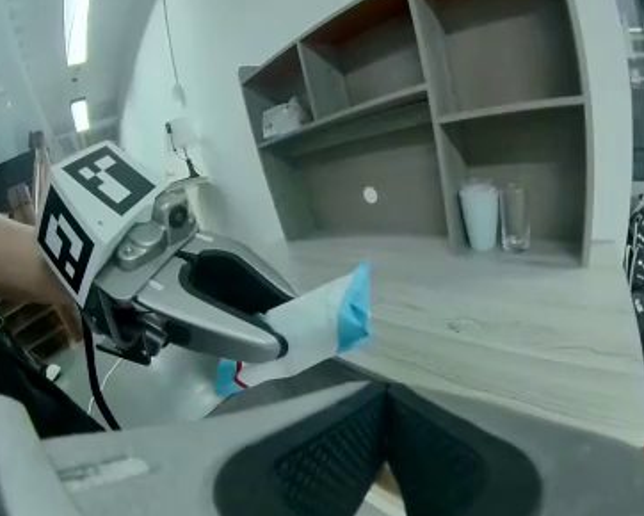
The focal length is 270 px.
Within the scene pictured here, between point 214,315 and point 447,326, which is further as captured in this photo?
point 447,326

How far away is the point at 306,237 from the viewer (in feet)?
3.203

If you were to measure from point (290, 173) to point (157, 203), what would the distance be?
2.631 ft

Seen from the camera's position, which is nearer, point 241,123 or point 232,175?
point 241,123

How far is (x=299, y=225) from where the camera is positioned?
99.7 cm

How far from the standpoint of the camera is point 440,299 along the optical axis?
1.295 feet

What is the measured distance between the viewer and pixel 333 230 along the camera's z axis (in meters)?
0.960

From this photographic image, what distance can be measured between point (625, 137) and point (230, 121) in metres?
1.401

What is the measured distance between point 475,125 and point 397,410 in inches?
23.04

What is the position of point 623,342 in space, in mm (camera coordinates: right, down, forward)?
(331, 105, 178)

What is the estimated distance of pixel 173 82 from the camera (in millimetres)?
1544

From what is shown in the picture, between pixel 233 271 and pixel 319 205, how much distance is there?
0.766 m

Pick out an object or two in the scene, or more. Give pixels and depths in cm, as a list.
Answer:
- packet (315,312): 17.2 cm

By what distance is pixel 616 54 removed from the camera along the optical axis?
20.8 centimetres

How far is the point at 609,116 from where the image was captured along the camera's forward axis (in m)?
0.266

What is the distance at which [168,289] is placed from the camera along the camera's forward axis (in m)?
0.178

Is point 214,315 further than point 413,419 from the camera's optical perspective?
Yes

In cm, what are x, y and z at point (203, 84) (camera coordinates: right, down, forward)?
(-65.4, -87.4, 126.0)
